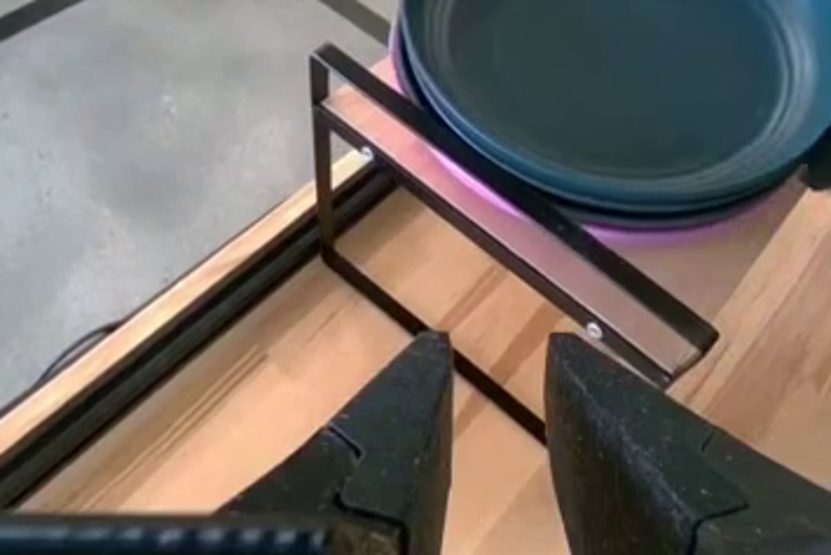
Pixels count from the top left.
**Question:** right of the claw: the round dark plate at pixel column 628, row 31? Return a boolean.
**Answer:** true

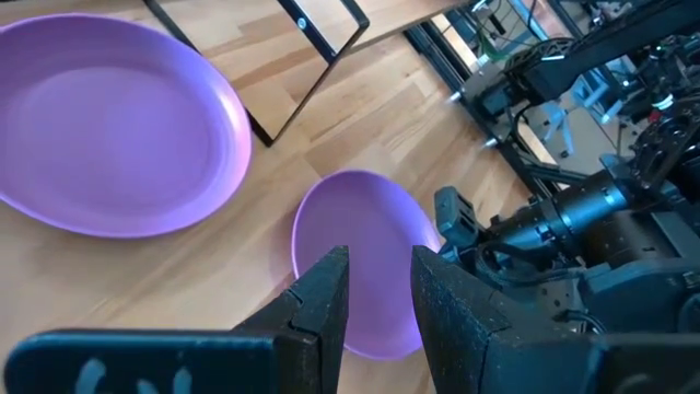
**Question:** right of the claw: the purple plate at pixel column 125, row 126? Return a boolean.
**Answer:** false

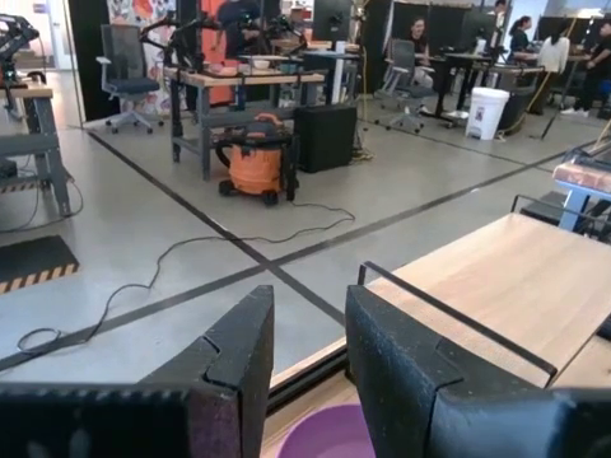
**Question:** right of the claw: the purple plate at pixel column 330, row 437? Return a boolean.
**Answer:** true

